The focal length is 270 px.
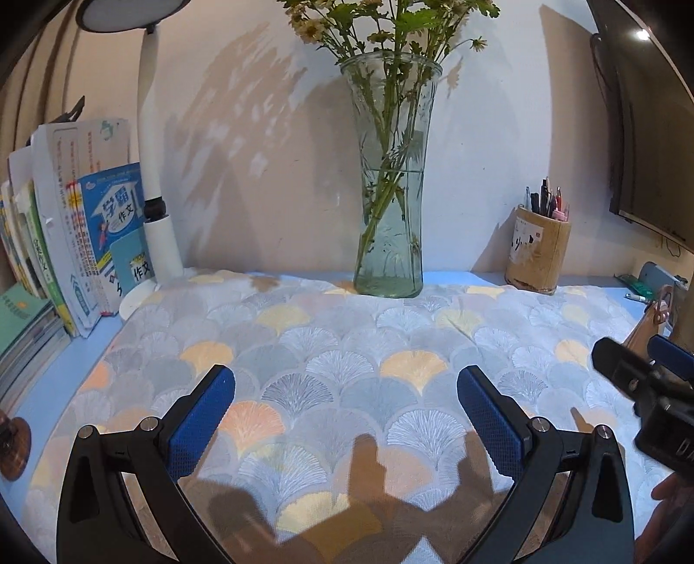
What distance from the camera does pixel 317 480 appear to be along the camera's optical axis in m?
0.131

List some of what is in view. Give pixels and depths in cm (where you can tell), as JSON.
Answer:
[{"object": "light blue table", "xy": [57, 390]}, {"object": "fan-patterned quilted cloth", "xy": [347, 347], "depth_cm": 24.4}]

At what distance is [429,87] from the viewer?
0.220 meters

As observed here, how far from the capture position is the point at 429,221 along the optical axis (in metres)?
0.368

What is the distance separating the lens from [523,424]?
62mm

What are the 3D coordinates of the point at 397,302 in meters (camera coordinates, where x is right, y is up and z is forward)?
(0.062, -0.015, 0.304)

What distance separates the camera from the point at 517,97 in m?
0.263

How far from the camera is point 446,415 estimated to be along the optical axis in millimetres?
171

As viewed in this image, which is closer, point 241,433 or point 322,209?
point 241,433

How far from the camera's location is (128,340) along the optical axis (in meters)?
0.224

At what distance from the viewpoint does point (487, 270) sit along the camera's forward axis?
1.325 feet

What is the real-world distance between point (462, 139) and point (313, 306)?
30.8 centimetres

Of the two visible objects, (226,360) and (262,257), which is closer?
(226,360)

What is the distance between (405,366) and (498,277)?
10.92 inches

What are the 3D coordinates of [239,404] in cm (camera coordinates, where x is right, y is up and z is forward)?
(-8.1, -8.9, 18.2)

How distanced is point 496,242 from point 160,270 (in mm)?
527

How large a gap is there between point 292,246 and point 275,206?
65 millimetres

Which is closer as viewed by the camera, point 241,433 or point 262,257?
point 241,433
